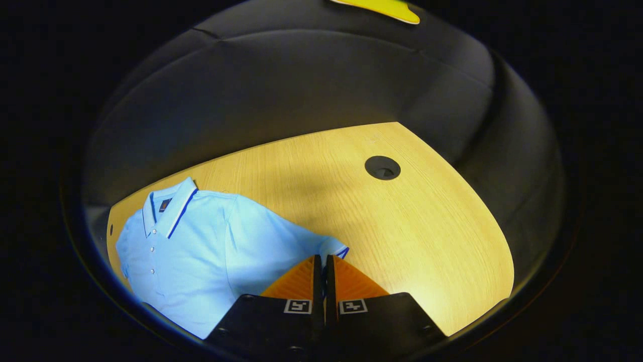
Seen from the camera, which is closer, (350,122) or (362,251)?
(362,251)

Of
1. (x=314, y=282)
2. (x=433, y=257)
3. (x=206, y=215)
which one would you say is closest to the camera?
(x=314, y=282)

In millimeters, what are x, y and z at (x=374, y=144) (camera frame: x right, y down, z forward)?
(85, -75, 243)

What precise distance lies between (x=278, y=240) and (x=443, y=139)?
43.8 centimetres

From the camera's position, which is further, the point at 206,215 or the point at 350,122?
the point at 350,122

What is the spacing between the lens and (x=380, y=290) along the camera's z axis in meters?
0.08

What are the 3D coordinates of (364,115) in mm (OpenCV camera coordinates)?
(82, -151, 273)

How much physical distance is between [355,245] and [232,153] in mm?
271

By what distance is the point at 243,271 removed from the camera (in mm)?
139

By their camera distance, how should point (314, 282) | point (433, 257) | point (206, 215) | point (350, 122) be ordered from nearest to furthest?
point (314, 282), point (433, 257), point (206, 215), point (350, 122)

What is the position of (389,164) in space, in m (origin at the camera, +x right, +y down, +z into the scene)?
(0.095, -0.034, 0.210)

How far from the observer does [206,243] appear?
0.518 ft

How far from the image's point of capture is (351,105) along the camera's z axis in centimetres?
24.3

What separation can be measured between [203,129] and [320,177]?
207 mm

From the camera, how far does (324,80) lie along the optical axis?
187 millimetres

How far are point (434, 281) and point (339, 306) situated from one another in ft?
0.38

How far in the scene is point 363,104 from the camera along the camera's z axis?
24.8 cm

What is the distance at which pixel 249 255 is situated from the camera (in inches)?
6.05

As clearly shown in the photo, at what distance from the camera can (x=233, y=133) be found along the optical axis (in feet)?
0.74

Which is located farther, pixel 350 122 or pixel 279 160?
pixel 350 122

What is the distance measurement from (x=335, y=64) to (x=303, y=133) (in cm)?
15.4

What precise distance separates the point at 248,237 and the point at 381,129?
0.986 ft

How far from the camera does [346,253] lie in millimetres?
142
